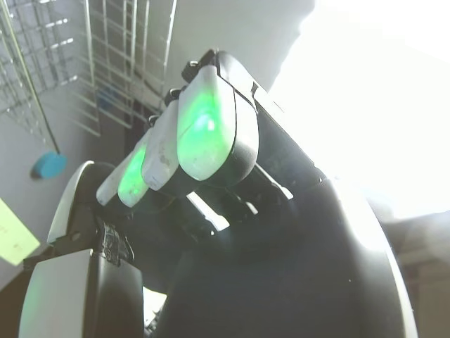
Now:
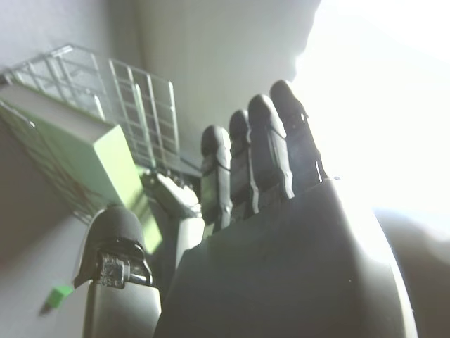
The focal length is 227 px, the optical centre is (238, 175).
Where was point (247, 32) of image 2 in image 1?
out of view
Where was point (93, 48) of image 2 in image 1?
out of view
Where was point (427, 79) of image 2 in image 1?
[431, 52]
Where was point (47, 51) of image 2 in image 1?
out of view
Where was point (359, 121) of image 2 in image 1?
[355, 81]
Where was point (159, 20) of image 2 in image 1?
out of view
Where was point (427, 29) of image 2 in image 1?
out of view
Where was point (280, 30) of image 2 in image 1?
out of view
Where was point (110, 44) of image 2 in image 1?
out of view
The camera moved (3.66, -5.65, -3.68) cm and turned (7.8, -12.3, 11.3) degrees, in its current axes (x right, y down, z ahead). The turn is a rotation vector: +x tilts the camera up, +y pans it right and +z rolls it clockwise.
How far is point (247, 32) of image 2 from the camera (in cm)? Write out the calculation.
Same point in image 1: out of view, so can't triangulate
Depth by eye ≈ 32.6 cm
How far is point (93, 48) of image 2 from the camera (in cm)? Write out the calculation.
Same point in image 1: out of view, so can't triangulate
Depth by eye ≈ 30.0 cm
